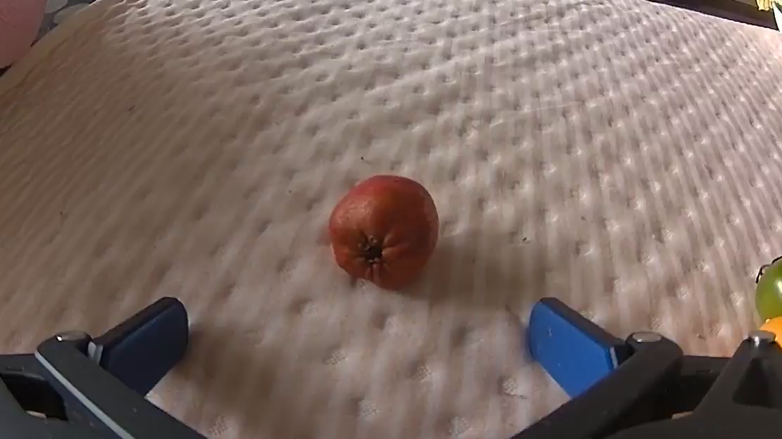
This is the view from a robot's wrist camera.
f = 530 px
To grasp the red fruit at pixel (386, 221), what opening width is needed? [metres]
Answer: 0.032 metres.
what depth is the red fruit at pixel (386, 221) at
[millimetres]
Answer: 151 millimetres.
